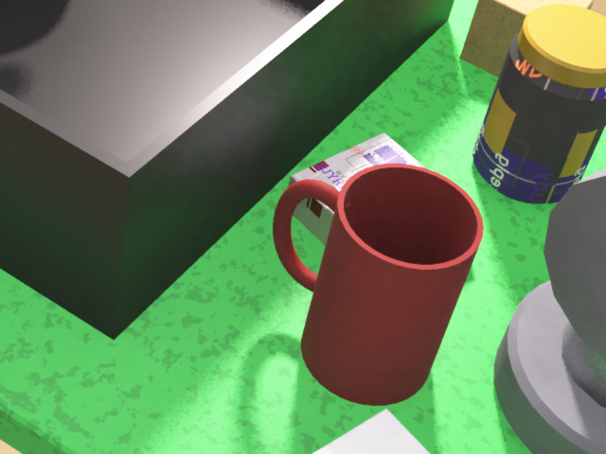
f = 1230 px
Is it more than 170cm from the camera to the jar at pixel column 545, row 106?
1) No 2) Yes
1
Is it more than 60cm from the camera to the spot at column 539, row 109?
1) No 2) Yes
2
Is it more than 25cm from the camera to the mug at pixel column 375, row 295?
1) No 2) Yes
2
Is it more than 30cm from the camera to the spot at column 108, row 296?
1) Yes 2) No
1
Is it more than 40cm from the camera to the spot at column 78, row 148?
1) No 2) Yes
2
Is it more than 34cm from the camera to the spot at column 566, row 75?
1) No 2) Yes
2
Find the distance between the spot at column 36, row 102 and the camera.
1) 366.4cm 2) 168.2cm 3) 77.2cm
3
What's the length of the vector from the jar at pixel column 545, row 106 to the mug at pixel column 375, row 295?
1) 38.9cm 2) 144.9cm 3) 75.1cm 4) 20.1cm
4
